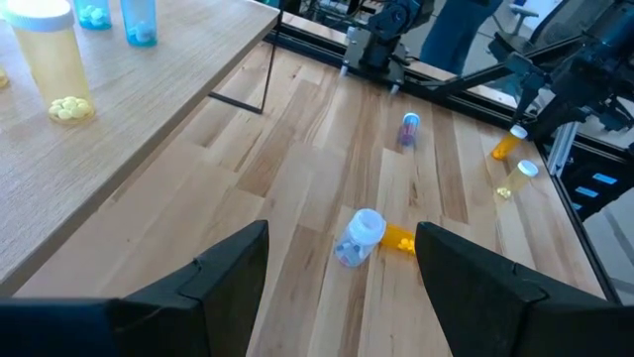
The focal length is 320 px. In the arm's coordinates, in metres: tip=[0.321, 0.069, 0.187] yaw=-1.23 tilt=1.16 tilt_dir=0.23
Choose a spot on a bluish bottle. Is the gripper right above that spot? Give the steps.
Bluish bottle: pixel (140, 31)
Spot straight below the gripper: below the image
Offset right in the image ≈ -0.148 m
Offset up in the image ≈ 0.198 m
Image right, in the arm's axes = (cos(yaw), sin(yaw)) = (cos(-1.23), sin(-1.23)) = (0.334, -0.942)
Image up, in the arm's axes = (-sin(yaw), cos(yaw)) = (0.942, 0.334)
Move = offset right * image right + offset up * image up = -0.148 * (0.334, -0.942) + 0.198 * (0.942, 0.334) = (0.137, 0.206) m
Target = tip + move = (0.321, 0.069) + (0.137, 0.206) = (0.458, 0.275) m
Distance to move = sqrt(0.137^2 + 0.206^2) = 0.247 m
Lined up (within 0.02 m)? 0.247 >= 0.02, so no
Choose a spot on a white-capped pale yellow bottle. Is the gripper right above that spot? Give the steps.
White-capped pale yellow bottle: pixel (41, 19)
Spot straight below the gripper: below the image
Offset right in the image ≈ -0.144 m
Offset up in the image ≈ 0.091 m
Image right, in the arm's axes = (cos(yaw), sin(yaw)) = (cos(-1.23), sin(-1.23)) = (0.334, -0.942)
Image up, in the arm's axes = (-sin(yaw), cos(yaw)) = (0.942, 0.334)
Move = offset right * image right + offset up * image up = -0.144 * (0.334, -0.942) + 0.091 * (0.942, 0.334) = (0.038, 0.166) m
Target = tip + move = (0.321, 0.069) + (0.038, 0.166) = (0.359, 0.235) m
Distance to move = sqrt(0.038^2 + 0.166^2) = 0.170 m
Lined up (within 0.02 m)? 0.170 >= 0.02, so no
